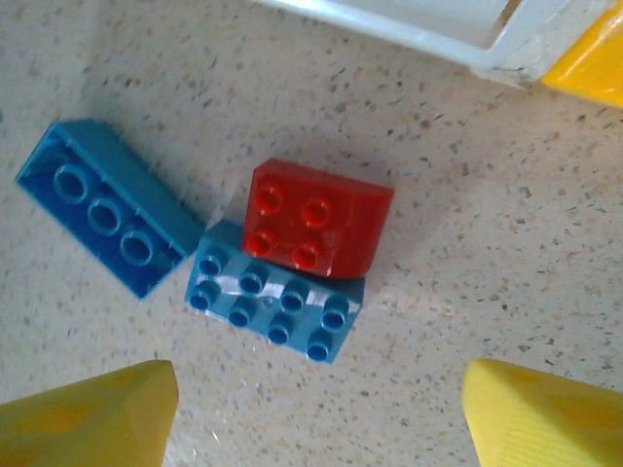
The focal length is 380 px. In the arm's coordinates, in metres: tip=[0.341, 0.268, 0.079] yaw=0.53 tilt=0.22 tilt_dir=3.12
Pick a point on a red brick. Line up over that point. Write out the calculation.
Red brick: pixel (313, 219)
Where the gripper would land: (342, 290)
Offset right in the picture ≈ -0.009 m
Offset up in the picture ≈ 0.028 m
Picture right, in the arm's axes = (cos(yaw), sin(yaw)) = (cos(0.53), sin(0.53)) = (0.863, 0.506)
Picture up, in the arm's axes = (-sin(yaw), cos(yaw)) = (-0.506, 0.863)
Move = offset right · picture right + offset up · picture up = -0.009 · (0.863, 0.506) + 0.028 · (-0.506, 0.863) = (-0.022, 0.020) m
Target = tip + move = (0.341, 0.268) + (-0.022, 0.020) = (0.319, 0.288) m
Length of the move = √((-0.022)² + 0.020²) = 0.030 m
Lined up before moving (within 0.02 m)? 0.030 ≥ 0.02, so no
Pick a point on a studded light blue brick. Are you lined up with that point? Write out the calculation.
Studded light blue brick: pixel (274, 302)
Where the gripper would land: (342, 290)
Offset right in the picture ≈ -0.025 m
Offset up in the picture ≈ -0.006 m
Picture right, in the arm's axes = (cos(yaw), sin(yaw)) = (cos(0.53), sin(0.53)) = (0.863, 0.506)
Picture up, in the arm's axes = (-sin(yaw), cos(yaw)) = (-0.506, 0.863)
Move = offset right · picture right + offset up · picture up = -0.025 · (0.863, 0.506) + (-0.006) · (-0.506, 0.863) = (-0.019, -0.018) m
Target = tip + move = (0.341, 0.268) + (-0.019, -0.018) = (0.322, 0.250) m
Length of the move = √((-0.019)² + (-0.018)²) = 0.026 m
Lined up (within 0.02 m)? 0.026 ≥ 0.02, so no
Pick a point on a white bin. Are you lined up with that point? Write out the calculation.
White bin: pixel (419, 24)
Where the gripper would land: (342, 290)
Offset right in the picture ≈ 0.019 m
Offset up in the picture ≈ 0.080 m
Picture right, in the arm's axes = (cos(yaw), sin(yaw)) = (cos(0.53), sin(0.53)) = (0.863, 0.506)
Picture up, in the arm's axes = (-sin(yaw), cos(yaw)) = (-0.506, 0.863)
Move = offset right · picture right + offset up · picture up = 0.019 · (0.863, 0.506) + 0.080 · (-0.506, 0.863) = (-0.024, 0.079) m
Target = tip + move = (0.341, 0.268) + (-0.024, 0.079) = (0.317, 0.347) m
Length of the move = √((-0.024)² + 0.079²) = 0.083 m
Lined up (within 0.02 m)? 0.083 ≥ 0.02, so no
